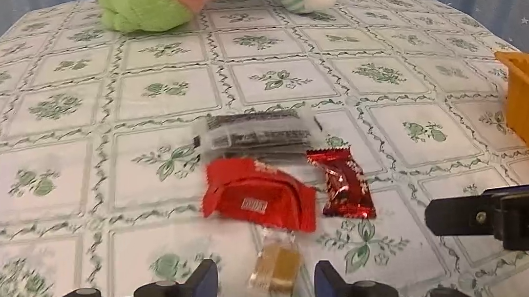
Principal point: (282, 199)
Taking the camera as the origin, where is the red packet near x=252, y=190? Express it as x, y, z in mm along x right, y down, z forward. -9, 6, 197
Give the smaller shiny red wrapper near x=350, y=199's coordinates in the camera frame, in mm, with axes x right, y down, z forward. 48, 12, 212
